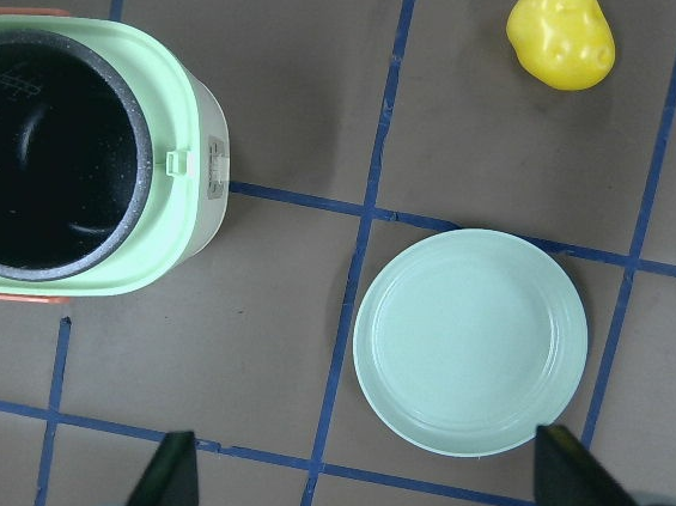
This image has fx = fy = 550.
(1) How far must the arm move sideways so the gripper is aligned with the round pale green plastic plate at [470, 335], in inches? A rough figure will do.
Solution: 5 inches to the right
(2) Is the round pale green plastic plate still farther away than 9 inches along the line the tool tip is pointing?
Solution: Yes
